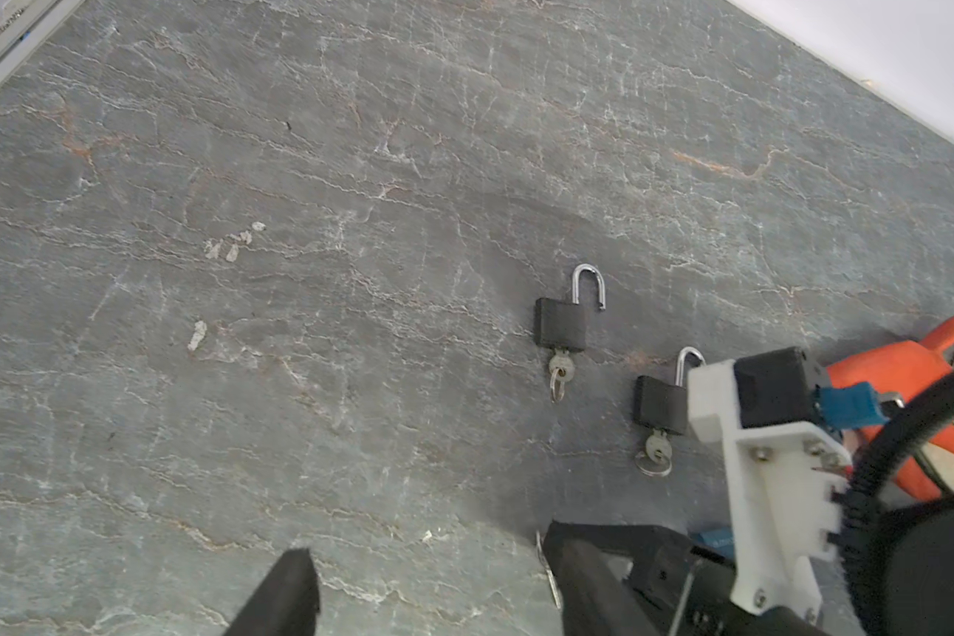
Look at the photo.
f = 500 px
If this photo is mirrored horizontally, which side of the silver key at 560,368 will the red glove at 900,368 be on, right or left? left
Should I advise someone starting from the red glove at 900,368 to search to the right in the image for the silver key at 560,368? no
